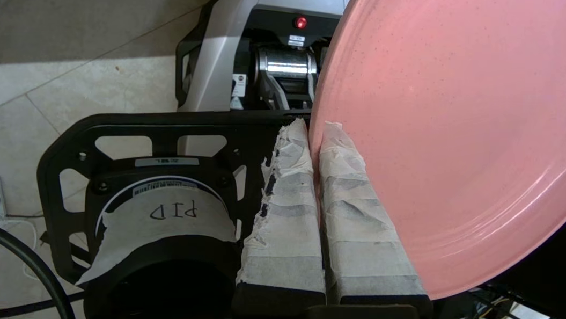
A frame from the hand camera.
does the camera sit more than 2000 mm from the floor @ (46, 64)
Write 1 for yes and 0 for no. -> 0
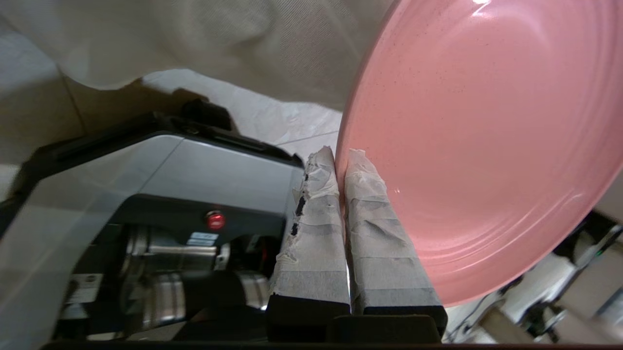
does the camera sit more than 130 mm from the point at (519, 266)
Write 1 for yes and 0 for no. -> 1
